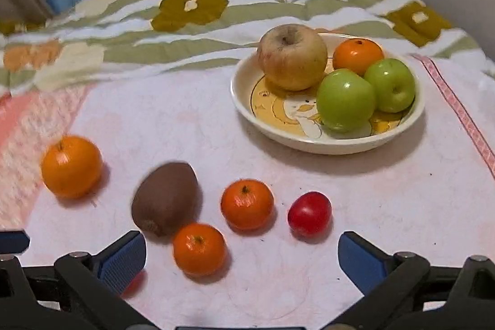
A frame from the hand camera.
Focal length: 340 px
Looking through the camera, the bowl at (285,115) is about 33.2 centimetres away.
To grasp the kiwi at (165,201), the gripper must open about 4.8 centimetres.
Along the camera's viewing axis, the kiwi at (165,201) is 24.0 centimetres out.
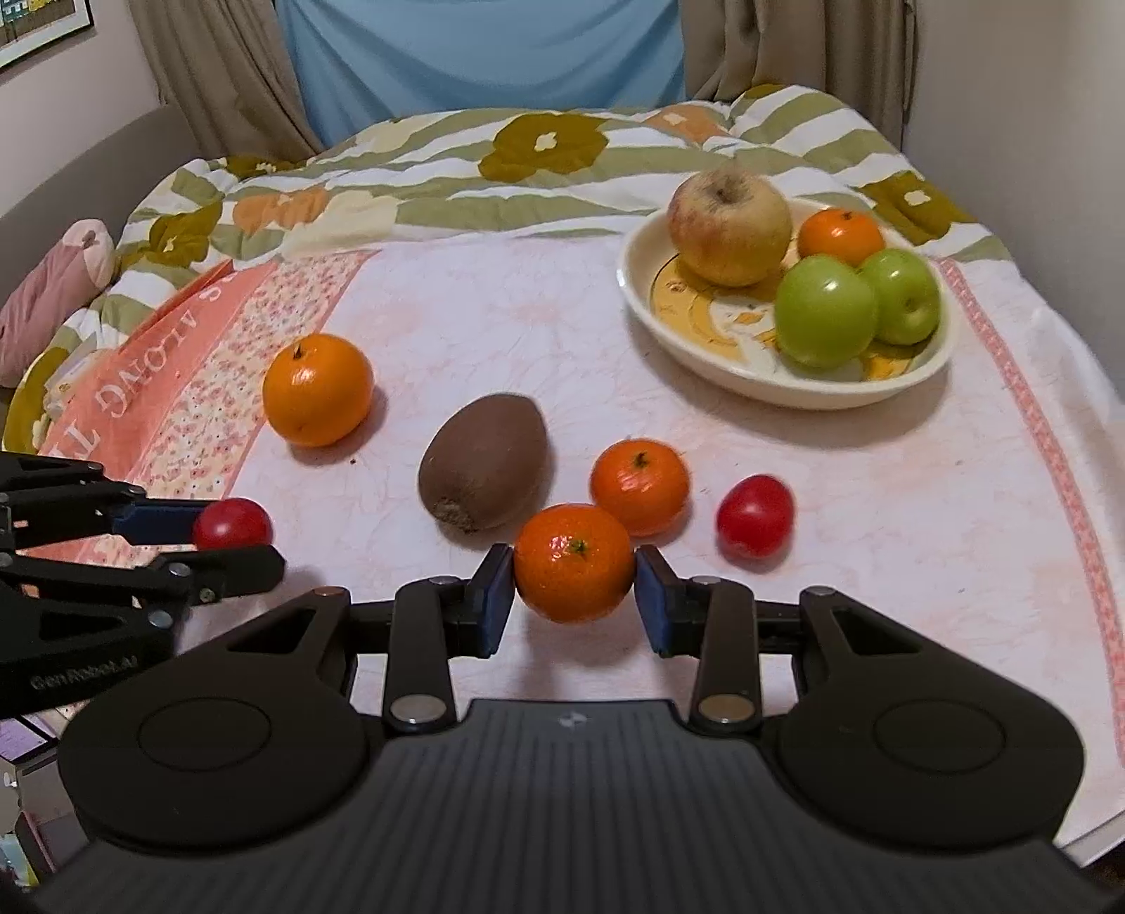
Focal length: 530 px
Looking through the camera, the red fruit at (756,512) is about 18.2 centimetres away.
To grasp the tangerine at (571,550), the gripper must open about 3.0 centimetres.
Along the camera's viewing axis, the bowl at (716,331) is 27.4 centimetres out.
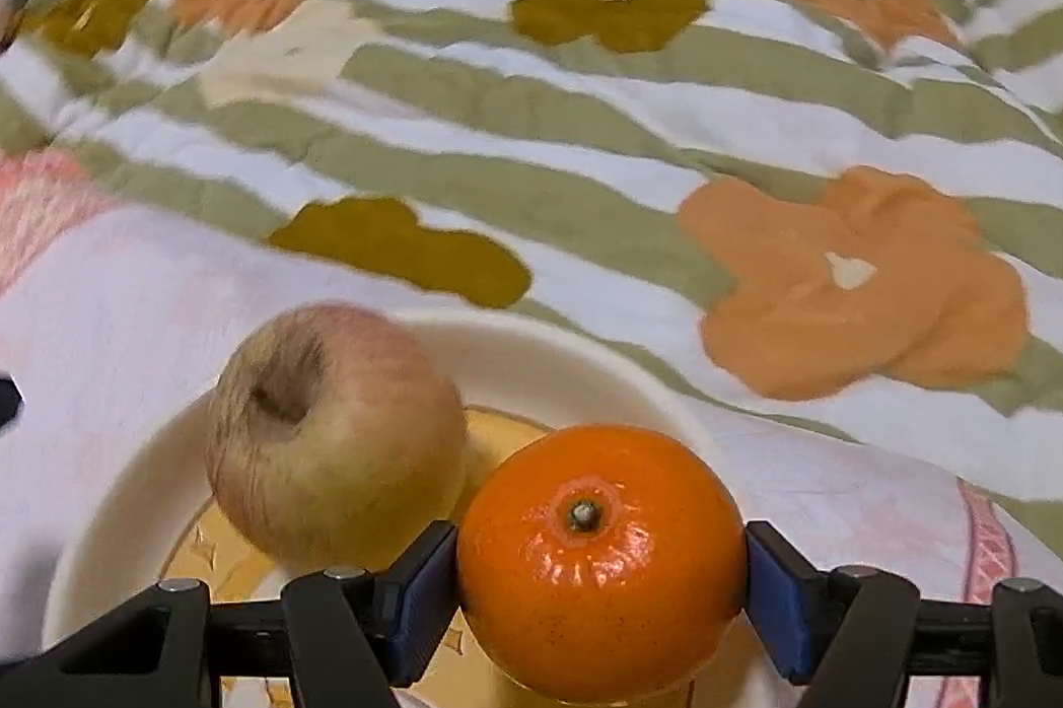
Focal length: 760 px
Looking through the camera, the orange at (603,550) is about 11.7 centimetres away.
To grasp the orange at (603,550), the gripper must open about 4.9 centimetres.
